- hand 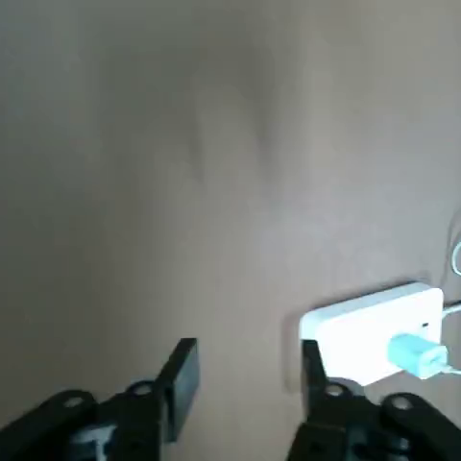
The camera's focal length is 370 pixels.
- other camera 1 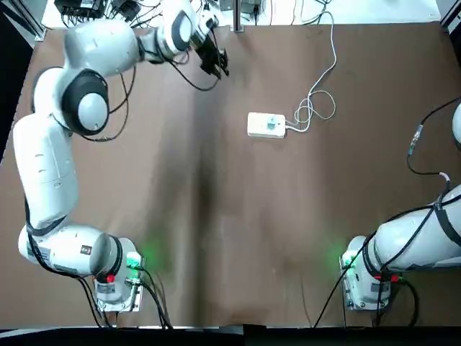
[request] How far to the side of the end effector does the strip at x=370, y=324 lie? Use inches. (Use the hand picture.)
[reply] 4.2 inches right
